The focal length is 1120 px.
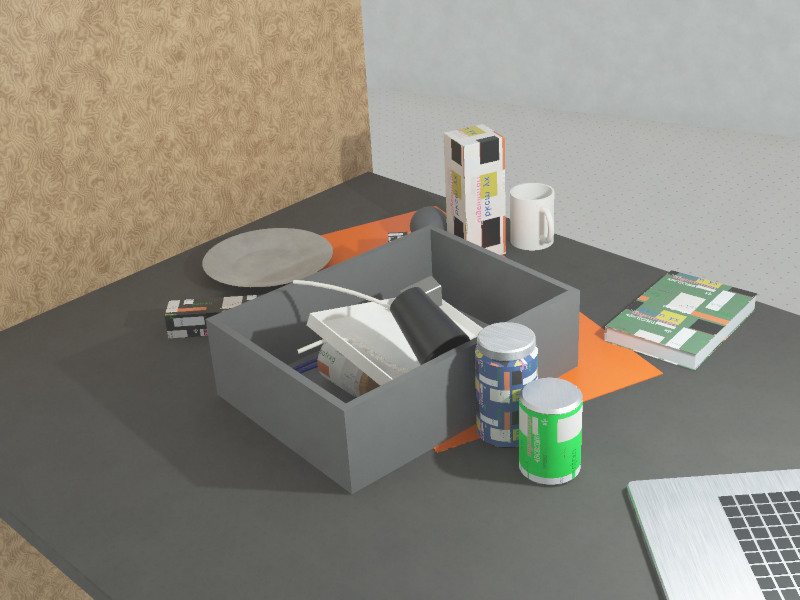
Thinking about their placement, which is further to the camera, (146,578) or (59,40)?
(59,40)

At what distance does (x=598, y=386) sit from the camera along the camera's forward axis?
1.507m

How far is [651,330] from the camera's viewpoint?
1.576m

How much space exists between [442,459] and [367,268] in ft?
1.174

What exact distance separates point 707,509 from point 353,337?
0.497m

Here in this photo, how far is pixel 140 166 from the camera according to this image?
1.823 meters

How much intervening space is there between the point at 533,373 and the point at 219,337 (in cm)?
41.6

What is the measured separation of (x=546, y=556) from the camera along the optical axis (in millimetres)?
1225

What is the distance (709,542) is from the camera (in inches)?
47.76

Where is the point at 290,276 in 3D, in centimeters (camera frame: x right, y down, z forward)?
(-17.9, -3.8, 182.7)

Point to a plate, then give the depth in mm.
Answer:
[267, 257], 1893 mm

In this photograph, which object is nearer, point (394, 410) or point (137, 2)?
point (394, 410)

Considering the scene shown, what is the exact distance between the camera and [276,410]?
55.66 inches

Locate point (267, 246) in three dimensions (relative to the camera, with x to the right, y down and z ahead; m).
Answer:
(-0.228, -0.092, 1.925)

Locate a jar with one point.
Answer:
(502, 380)

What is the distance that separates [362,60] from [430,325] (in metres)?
0.889

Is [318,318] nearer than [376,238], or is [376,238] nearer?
[318,318]

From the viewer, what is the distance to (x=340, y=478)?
4.408 feet

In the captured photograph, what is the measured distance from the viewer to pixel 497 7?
15.097ft
